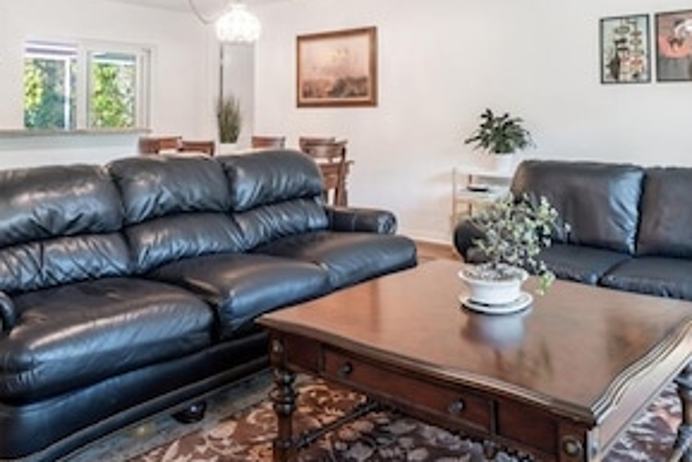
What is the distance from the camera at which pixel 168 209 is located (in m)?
3.21

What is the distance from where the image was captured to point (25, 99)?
6342 millimetres

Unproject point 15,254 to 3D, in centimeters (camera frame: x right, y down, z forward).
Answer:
(-135, 9, 257)

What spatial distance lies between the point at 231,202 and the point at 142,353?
1.40m

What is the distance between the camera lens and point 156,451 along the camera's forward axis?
7.59 ft

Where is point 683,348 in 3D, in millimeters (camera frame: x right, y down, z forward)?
(1074, 366, 2064)

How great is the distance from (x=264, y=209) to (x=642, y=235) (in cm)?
210

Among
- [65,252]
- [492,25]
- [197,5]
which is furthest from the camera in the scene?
[197,5]

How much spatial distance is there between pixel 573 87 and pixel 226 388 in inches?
149

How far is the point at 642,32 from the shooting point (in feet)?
15.4

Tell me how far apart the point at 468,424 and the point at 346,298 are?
0.77m

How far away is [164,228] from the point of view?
3.08m

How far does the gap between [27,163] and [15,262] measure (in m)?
1.46

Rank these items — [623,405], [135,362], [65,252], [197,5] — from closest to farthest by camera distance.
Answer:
[623,405]
[135,362]
[65,252]
[197,5]

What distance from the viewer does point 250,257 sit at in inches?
120

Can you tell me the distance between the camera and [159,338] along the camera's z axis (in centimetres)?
229

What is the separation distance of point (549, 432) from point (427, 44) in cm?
494

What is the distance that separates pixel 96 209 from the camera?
9.50 ft

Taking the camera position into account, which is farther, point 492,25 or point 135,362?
point 492,25

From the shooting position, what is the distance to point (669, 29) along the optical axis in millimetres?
4582

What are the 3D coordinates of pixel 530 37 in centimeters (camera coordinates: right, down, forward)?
(154, -164, 525)

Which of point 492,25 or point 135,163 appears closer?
point 135,163

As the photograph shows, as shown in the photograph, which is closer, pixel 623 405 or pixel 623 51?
pixel 623 405
